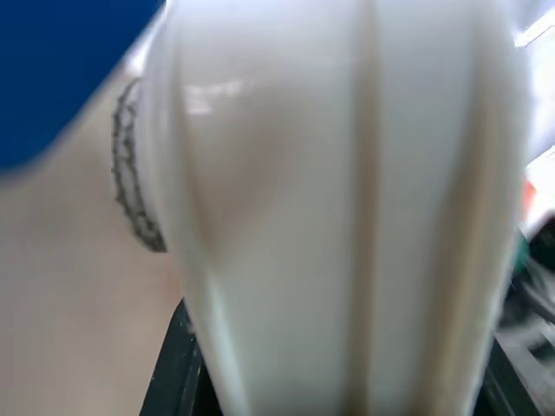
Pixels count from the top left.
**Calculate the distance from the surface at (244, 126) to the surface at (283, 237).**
27 millimetres.

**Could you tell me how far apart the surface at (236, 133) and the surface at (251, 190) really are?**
15 millimetres.

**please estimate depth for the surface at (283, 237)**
65 millimetres.

